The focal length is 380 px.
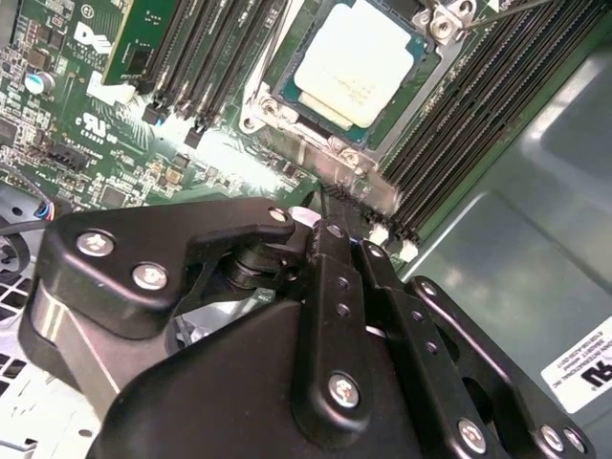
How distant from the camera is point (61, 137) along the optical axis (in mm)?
188

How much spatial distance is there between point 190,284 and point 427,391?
0.059 meters

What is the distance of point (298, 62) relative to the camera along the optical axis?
0.169 m

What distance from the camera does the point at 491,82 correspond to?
0.178 meters

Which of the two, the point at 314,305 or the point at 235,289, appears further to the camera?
the point at 235,289

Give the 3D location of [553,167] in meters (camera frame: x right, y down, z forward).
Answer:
(0.111, -0.027, 0.167)

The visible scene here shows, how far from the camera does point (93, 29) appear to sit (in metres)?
0.165

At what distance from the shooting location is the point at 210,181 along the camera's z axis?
201mm

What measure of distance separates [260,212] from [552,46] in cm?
15.9

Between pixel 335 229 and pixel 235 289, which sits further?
pixel 335 229

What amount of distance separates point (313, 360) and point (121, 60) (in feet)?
0.456

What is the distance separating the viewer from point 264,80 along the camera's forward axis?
0.572 feet

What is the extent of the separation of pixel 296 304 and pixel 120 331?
0.037m

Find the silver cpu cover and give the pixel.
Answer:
(320,154)

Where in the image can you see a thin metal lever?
[496,17]

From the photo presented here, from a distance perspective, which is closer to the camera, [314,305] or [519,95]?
[314,305]

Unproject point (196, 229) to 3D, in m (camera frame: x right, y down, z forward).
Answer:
(-0.025, 0.001, 0.088)

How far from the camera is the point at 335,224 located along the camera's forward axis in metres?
0.135

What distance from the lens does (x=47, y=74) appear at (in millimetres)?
173
